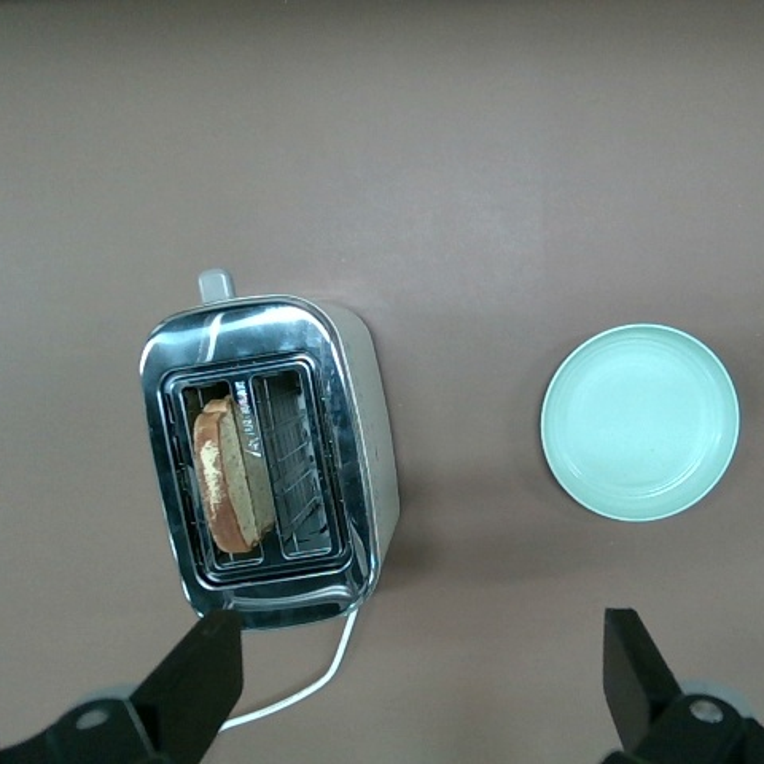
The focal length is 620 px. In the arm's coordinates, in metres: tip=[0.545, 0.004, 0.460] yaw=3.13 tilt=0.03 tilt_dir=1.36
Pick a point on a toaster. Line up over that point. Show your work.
Toaster: at (266, 459)
Where the gripper would land: (456, 395)
Gap right in the image ≈ -0.139 m
Gap up in the image ≈ -0.023 m
Image right, in the arm's axes = (cos(yaw), sin(yaw)) = (cos(3.13), sin(3.13)) = (-1.000, 0.012)
Image up, in the arm's axes = (-sin(yaw), cos(yaw)) = (-0.012, -1.000)
Move = gap right * image right + gap up * image up = -0.139 * (-1.000, 0.012) + (-0.023) * (-0.012, -1.000) = (0.139, 0.021) m
New position = tip + move = (0.545, 0.004) + (0.139, 0.021) = (0.684, 0.025) m
Length of the move = sqrt(0.139^2 + 0.021^2) = 0.141 m
Lined up to begin with (within 0.02 m)? 0.141 >= 0.02, so no
